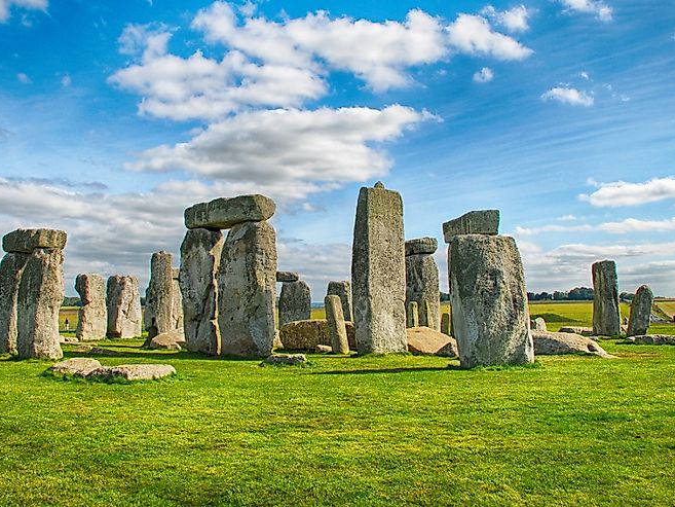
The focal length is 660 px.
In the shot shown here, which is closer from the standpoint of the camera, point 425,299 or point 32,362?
point 32,362

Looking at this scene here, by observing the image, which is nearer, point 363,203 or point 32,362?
point 32,362

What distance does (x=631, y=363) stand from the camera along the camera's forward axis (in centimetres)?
1229

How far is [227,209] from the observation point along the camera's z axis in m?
17.0

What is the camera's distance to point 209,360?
14825mm

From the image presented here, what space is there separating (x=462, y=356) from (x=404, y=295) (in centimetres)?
441

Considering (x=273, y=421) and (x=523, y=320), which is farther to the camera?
(x=523, y=320)

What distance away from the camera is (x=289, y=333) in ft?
59.9

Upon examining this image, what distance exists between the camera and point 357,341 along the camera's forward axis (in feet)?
49.3

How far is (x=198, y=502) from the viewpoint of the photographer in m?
4.46

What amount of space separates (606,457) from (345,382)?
4941 mm

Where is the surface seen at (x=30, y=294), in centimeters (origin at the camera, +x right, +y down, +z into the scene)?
(-622, 83, 1336)

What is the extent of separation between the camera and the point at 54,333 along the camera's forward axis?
13616mm

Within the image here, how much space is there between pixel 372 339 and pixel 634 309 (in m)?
12.7

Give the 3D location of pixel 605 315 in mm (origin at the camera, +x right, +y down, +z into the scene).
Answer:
(9526, 2192, 23714)

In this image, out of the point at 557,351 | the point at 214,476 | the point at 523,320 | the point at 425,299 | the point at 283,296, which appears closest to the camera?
the point at 214,476

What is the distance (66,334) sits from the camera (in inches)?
1096

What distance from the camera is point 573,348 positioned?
14157mm

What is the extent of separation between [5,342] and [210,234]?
5755 mm

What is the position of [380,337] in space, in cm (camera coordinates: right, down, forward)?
(97, 189, 1489)

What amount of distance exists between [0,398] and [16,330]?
251 inches

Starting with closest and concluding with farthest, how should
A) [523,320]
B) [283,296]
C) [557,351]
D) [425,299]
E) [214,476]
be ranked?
[214,476], [523,320], [557,351], [425,299], [283,296]

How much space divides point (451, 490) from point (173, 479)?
2035mm
